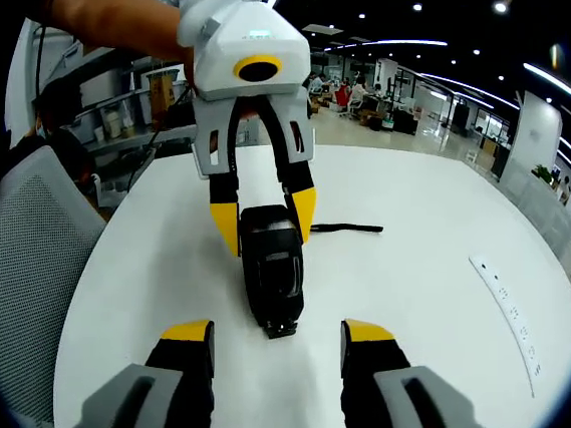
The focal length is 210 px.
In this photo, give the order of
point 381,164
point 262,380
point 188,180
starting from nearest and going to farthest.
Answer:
point 262,380
point 188,180
point 381,164

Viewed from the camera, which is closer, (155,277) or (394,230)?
(155,277)

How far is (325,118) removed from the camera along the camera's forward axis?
4.313 metres

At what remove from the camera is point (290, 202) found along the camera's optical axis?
17.4 cm

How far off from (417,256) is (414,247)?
18 mm

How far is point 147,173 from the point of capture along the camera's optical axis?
0.411 m

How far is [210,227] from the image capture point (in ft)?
0.902

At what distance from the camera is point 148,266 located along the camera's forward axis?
0.692ft

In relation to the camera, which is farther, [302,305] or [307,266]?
[307,266]

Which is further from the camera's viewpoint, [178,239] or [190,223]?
[190,223]

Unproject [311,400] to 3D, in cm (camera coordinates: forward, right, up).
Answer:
(11.6, 2.2, -14.4)

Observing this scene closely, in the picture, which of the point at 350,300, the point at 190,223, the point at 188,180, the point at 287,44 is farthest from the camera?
the point at 188,180

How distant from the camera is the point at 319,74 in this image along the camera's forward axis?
514.7cm

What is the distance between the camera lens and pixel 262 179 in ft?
1.264

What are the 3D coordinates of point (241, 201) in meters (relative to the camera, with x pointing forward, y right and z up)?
(0.325, -0.069, 0.019)

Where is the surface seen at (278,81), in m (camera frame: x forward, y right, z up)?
(0.122, -0.004, 0.088)

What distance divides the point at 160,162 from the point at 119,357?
462 mm

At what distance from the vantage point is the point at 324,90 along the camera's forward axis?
4.942 m

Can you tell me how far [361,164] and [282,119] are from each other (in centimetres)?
37.1

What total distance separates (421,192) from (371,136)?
3.698 meters

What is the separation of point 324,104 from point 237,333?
579.0 cm

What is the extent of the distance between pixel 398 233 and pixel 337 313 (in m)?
0.168

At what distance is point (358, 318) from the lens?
17.8cm
